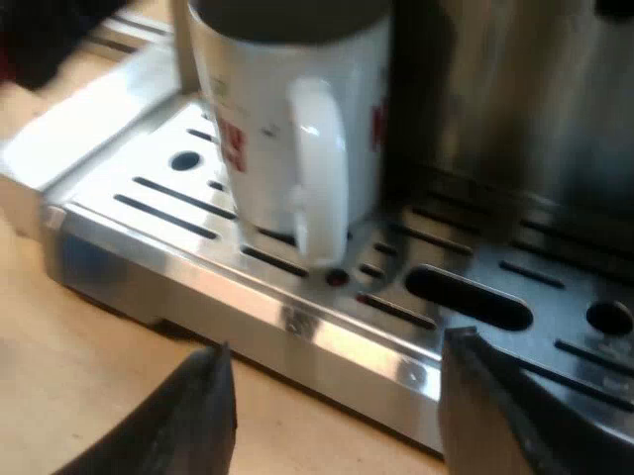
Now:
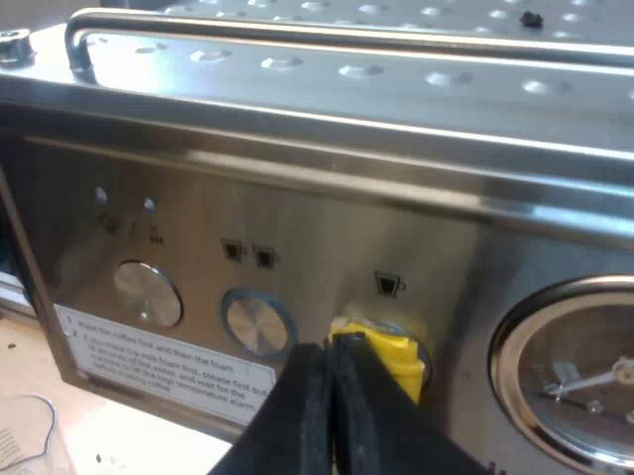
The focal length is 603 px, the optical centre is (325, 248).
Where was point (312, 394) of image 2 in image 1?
on the gripper
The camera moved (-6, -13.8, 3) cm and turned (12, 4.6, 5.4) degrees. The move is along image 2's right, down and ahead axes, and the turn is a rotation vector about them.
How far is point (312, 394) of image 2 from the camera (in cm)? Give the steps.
In image 1: it moves with the camera, so can't triangulate
Depth ~ 9.3 cm
